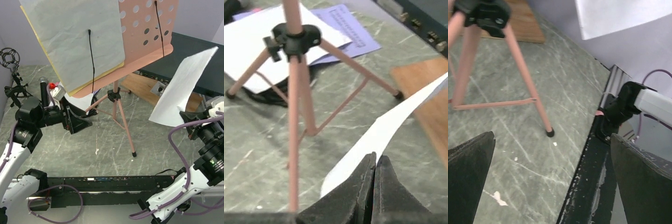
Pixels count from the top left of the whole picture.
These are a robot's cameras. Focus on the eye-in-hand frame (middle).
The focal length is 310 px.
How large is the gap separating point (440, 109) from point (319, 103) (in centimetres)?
26.0

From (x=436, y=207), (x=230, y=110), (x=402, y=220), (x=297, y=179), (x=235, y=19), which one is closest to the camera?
(x=402, y=220)

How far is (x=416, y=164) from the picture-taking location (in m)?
0.58

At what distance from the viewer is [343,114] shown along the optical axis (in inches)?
25.97

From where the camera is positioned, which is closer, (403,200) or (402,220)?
(402,220)

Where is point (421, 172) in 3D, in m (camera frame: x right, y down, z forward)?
(0.162, 0.114, 0.570)

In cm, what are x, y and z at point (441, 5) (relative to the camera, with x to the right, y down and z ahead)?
(12.8, -13.0, 36.6)

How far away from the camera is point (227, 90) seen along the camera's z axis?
26.81 inches

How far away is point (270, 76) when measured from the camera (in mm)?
681

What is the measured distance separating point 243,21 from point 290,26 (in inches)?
16.71

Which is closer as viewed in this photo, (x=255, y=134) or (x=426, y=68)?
(x=255, y=134)

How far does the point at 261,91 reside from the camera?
644 millimetres

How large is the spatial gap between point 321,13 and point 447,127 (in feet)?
1.56

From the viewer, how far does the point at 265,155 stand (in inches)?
23.87

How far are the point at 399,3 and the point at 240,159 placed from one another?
400 millimetres

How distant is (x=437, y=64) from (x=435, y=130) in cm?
19.8

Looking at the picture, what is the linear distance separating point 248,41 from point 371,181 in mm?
695

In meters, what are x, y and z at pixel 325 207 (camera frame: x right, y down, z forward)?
(-0.002, 0.025, 0.083)

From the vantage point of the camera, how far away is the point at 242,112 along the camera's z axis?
2.203ft

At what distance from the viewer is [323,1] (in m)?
0.91

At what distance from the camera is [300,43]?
405mm

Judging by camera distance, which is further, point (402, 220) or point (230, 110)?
point (230, 110)

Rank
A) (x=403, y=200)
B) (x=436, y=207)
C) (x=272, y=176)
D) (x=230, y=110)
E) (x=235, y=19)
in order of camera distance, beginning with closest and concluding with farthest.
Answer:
(x=403, y=200), (x=436, y=207), (x=272, y=176), (x=230, y=110), (x=235, y=19)
